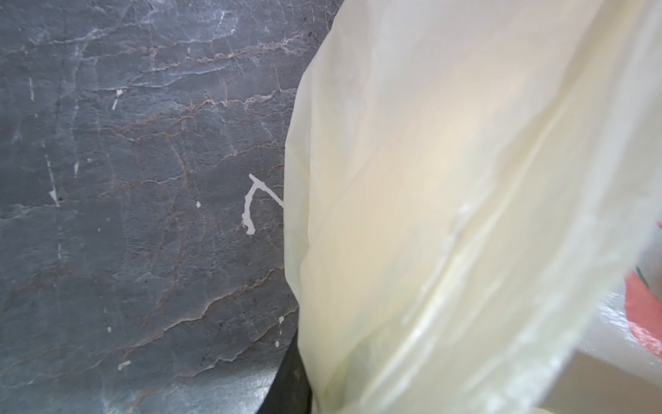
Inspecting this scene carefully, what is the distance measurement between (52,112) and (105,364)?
0.328 feet

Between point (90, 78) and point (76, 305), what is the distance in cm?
9.0

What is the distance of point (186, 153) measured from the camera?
117 millimetres

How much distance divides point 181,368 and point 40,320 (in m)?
0.06

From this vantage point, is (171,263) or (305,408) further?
(171,263)

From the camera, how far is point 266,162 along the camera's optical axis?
12.3 cm

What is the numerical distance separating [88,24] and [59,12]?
1.2 centimetres

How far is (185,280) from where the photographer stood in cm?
11.5

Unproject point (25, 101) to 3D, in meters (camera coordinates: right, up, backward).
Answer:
(-0.128, 0.041, -0.106)

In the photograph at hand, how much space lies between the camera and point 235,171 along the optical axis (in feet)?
0.40

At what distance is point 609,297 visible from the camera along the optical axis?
0.444ft

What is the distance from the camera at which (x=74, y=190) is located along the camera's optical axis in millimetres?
108

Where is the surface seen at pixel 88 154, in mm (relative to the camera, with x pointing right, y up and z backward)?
(-104, 21, -109)

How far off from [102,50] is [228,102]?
0.188 feet

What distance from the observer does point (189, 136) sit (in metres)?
0.12

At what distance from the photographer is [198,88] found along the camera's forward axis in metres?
0.12

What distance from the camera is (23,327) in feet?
0.34

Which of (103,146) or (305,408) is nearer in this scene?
(305,408)

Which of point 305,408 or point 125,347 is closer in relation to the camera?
point 305,408

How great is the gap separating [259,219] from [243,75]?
0.214 feet

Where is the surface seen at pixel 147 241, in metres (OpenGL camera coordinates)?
(-0.079, -0.014, -0.113)
